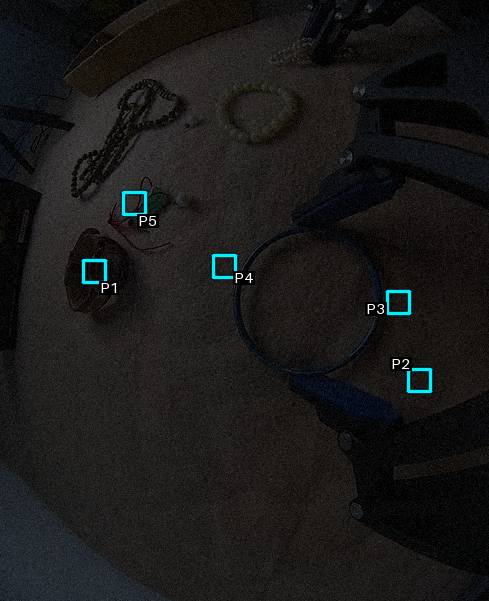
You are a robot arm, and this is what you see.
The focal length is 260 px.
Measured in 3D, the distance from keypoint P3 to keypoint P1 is 0.173 metres.
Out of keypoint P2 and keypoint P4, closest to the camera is keypoint P2.
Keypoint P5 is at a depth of 0.165 metres.
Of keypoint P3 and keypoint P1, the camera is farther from keypoint P1.
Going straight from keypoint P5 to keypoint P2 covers 0.206 metres.
